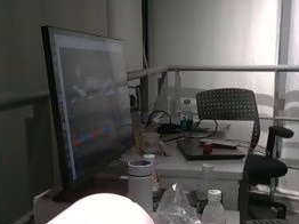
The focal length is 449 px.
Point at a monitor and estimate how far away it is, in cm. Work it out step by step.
Location: (88, 118)
Edge pixels: (81, 33), (98, 167)
Apparent span = √((98 - 81)² + (167 - 33)²) = 135 px
Actual span ≈ 35.9 cm
Depth = focal length × actual span / apparent span = 449 × 35.9 / 135 = 119.4 cm
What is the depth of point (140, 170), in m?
1.118
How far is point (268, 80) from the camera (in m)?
3.016
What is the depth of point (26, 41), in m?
1.556
